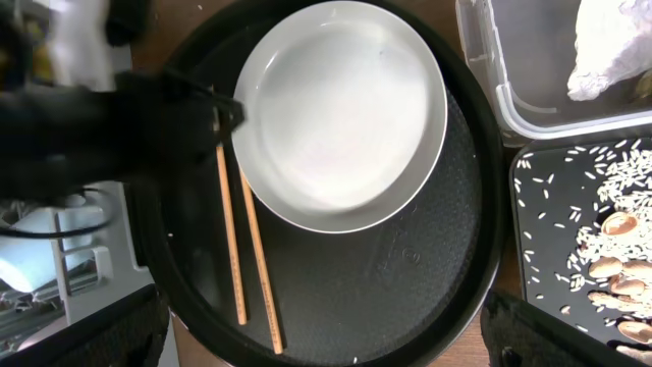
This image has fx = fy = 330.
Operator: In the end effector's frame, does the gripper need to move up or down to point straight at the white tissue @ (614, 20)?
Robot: Up
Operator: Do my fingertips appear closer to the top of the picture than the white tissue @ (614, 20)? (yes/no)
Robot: No
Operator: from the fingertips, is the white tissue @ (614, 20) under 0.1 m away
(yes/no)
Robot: No
